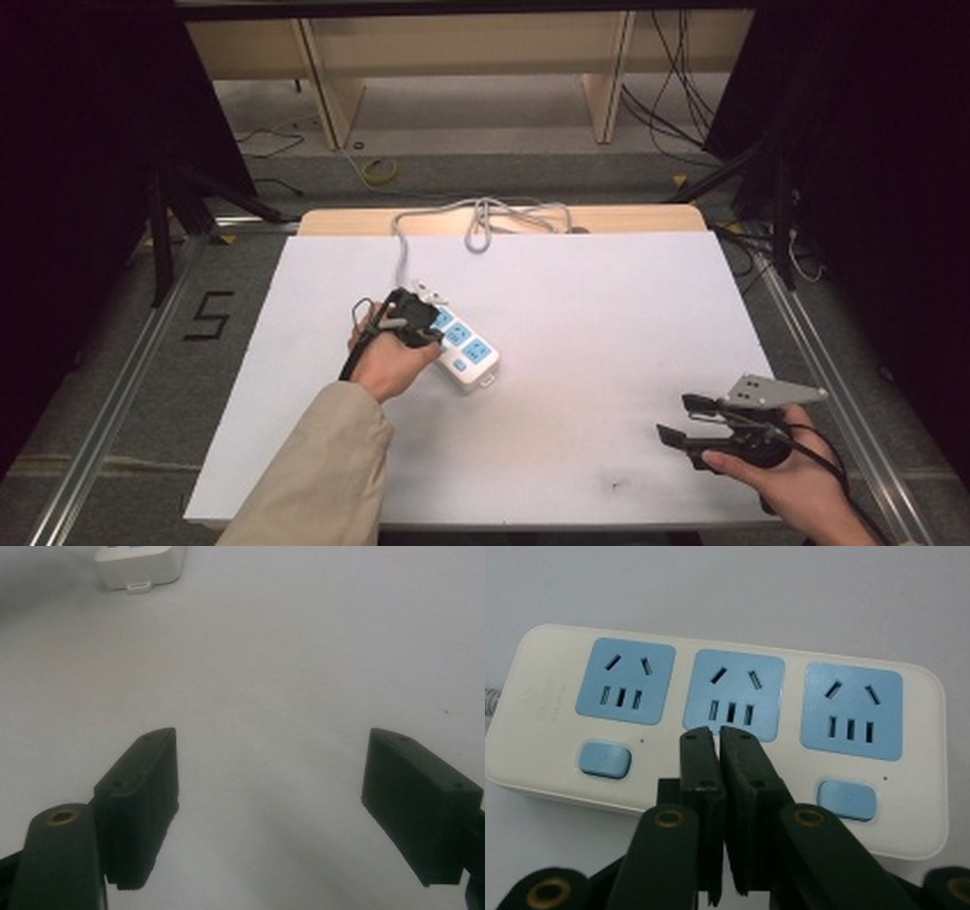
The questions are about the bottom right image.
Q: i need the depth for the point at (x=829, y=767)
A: 0.132 metres
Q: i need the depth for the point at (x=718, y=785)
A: 0.078 metres
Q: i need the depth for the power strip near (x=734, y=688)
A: 0.141 metres
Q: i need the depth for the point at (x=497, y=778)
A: 0.129 metres
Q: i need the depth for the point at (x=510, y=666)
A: 0.177 metres
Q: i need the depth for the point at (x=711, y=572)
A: 0.197 metres
